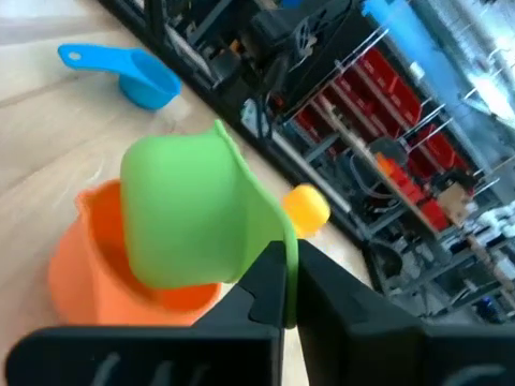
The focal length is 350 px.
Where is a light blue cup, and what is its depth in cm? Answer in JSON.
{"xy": [149, 82], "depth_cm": 34.5}
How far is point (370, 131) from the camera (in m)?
4.117
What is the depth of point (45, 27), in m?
0.330
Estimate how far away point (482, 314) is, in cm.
453.1
